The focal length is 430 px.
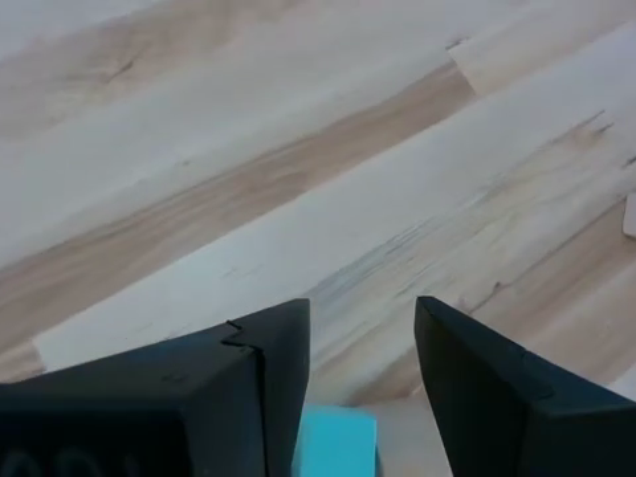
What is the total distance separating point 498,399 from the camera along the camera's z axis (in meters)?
0.064

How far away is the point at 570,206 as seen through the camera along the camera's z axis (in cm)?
25.2

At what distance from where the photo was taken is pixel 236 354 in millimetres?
61

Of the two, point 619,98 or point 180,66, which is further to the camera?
point 619,98

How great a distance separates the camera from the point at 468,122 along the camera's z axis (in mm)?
252

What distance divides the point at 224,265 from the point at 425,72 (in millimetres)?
163

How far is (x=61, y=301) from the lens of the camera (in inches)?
7.37

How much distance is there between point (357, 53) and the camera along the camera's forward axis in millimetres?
248

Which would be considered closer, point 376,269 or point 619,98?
point 376,269

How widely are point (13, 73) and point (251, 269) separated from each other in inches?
5.85

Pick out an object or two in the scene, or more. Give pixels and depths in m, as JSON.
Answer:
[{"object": "teal cube", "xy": [335, 444], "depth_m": 0.173}]

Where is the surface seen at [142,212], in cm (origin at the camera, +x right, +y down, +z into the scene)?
(-8.3, -1.2, 20.3)

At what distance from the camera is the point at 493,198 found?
24.3cm

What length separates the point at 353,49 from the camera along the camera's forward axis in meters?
0.248

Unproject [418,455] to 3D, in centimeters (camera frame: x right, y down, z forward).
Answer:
(4.7, 10.3, 20.1)

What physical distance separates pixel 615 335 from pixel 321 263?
0.173 metres

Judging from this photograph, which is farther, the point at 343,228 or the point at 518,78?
the point at 518,78

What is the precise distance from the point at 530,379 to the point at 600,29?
1.064 feet
